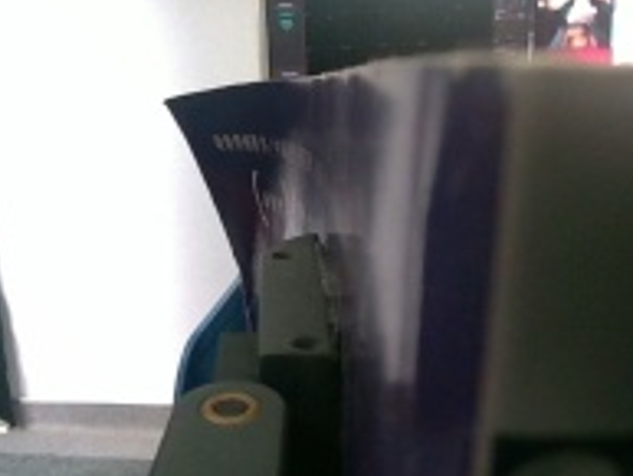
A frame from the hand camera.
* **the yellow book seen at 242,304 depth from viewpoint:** yellow book not found
